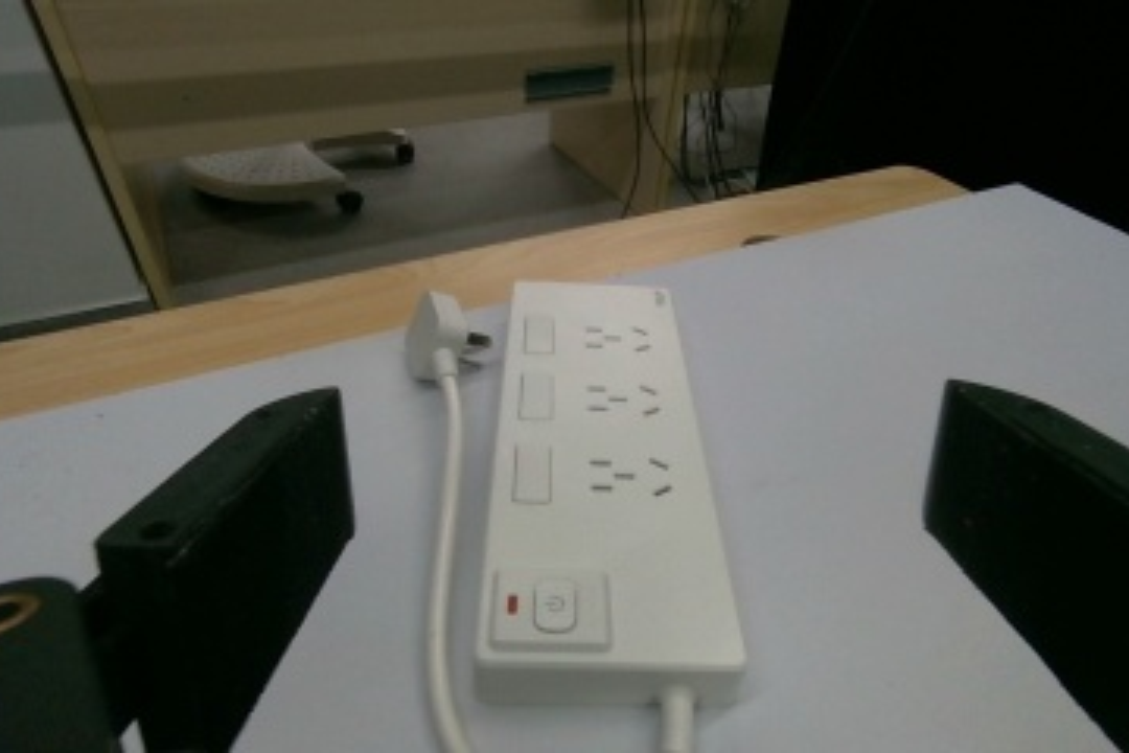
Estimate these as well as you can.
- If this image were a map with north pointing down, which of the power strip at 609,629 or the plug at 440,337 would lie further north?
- the power strip
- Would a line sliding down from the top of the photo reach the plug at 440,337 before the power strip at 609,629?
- yes
